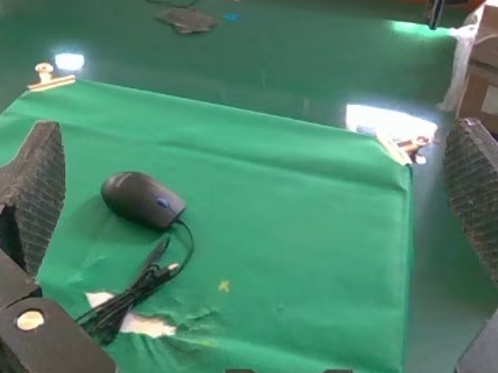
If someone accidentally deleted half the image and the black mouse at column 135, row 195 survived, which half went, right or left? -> Right.
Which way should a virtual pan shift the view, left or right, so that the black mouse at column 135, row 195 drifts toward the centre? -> Left.
